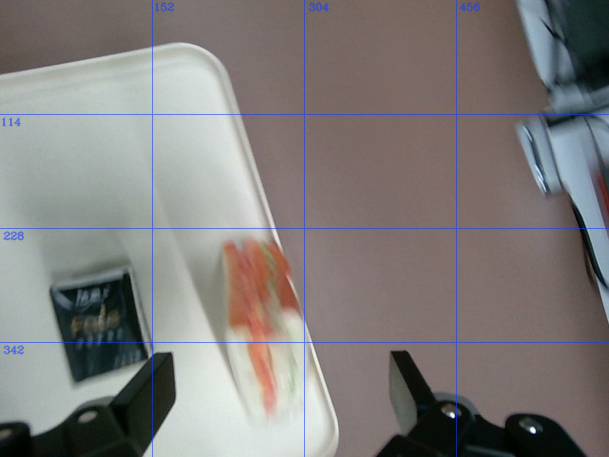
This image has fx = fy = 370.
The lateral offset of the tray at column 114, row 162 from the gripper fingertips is 15.1 cm left.
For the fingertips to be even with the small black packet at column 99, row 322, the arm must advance 10.7 cm.
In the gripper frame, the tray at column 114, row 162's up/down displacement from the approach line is 8.9 cm up.
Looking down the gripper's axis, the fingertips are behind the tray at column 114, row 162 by 15.6 cm.
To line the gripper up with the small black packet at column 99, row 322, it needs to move 14.4 cm left.
